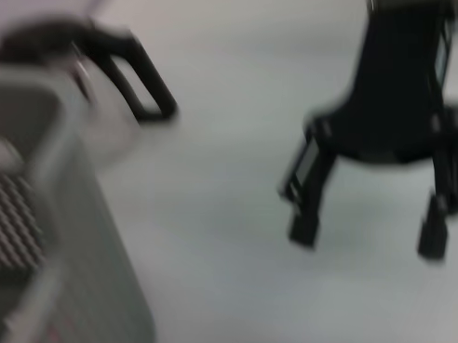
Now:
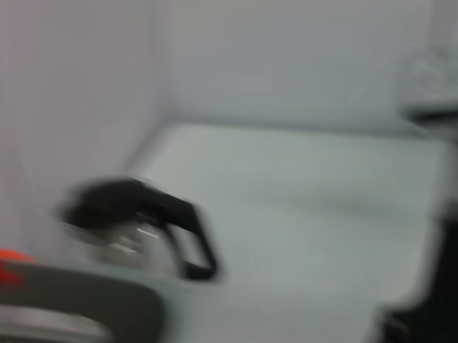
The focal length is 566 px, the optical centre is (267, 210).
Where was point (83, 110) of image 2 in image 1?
out of view
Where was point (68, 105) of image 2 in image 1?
out of view
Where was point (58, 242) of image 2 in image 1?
hidden
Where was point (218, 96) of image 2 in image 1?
out of view
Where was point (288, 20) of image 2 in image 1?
out of view
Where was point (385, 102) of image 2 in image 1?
out of view
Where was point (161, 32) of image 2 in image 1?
out of view
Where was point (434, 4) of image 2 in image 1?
out of view
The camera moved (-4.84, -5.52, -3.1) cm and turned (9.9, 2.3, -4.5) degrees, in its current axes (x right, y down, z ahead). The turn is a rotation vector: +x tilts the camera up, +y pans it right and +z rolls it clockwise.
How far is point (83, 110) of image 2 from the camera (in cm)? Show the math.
Match in image 1: out of view, so can't triangulate
Depth ≈ 62.8 cm
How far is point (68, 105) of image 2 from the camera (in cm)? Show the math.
Match in image 1: out of view, so can't triangulate
Depth ≈ 59.6 cm
